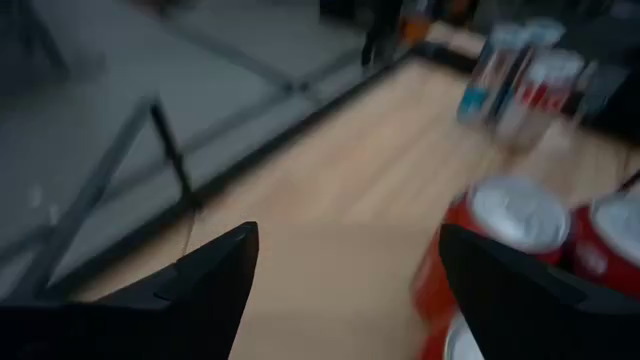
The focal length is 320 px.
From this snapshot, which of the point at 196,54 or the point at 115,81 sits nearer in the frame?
the point at 115,81

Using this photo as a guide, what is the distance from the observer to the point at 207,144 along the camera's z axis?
171.2cm

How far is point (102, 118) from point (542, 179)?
6.880 ft

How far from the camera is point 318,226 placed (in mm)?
319

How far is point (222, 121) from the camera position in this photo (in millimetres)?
1850

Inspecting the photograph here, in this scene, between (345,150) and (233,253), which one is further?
(345,150)

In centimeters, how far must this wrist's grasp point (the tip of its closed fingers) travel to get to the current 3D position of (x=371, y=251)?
20.1

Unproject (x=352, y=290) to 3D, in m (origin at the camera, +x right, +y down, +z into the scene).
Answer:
(0.026, 0.091, 0.275)

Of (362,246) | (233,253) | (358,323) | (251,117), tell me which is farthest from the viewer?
(251,117)

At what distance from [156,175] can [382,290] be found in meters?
1.529

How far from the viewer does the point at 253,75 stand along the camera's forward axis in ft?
7.201

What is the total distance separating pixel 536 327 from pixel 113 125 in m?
2.119

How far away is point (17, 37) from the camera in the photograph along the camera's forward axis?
2106 mm

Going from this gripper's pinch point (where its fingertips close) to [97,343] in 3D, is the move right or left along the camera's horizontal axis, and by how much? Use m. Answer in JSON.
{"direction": "left", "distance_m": 0.038}

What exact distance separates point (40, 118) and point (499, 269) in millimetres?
2380

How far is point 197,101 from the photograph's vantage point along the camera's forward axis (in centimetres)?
196.6

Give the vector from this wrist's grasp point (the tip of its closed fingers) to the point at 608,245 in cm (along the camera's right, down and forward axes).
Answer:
(14.3, 1.4, 6.1)

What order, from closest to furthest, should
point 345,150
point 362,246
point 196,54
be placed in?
point 362,246, point 345,150, point 196,54

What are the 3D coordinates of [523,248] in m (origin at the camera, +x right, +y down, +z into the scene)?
(0.106, 0.034, 0.169)

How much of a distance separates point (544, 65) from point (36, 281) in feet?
2.041

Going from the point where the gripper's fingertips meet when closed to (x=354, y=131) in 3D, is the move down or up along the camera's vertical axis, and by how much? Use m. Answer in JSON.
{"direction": "up", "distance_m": 0.098}

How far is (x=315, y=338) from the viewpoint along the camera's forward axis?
0.248 m

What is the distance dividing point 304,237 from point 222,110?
1773mm

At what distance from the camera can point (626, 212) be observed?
0.609 feet

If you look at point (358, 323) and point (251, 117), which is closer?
point (358, 323)

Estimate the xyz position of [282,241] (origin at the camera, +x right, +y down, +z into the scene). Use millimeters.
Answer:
(-37, 55, 305)

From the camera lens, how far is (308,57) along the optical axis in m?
2.408
